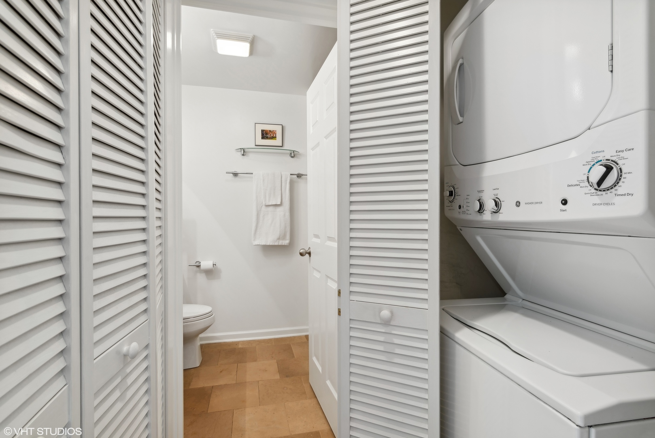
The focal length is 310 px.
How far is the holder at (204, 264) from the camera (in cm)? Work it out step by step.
Edge pixels: (188, 264), (216, 265)
Real size ≈ 25.9 cm
Apparent size = √((216 - 188)² + (265 - 264)²) = 28 px
Depth = focal length · real size / apparent size = 310 · 25.9 / 28 = 286.8 cm
